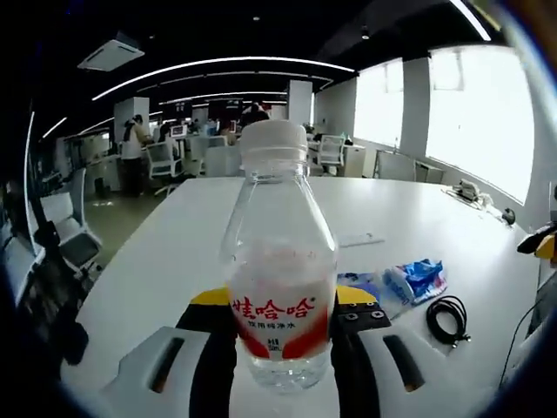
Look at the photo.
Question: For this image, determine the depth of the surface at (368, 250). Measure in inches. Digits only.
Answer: 16

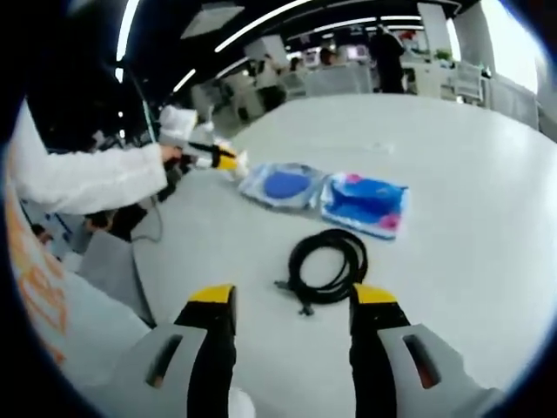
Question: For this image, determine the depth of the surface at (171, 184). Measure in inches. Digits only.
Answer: 26

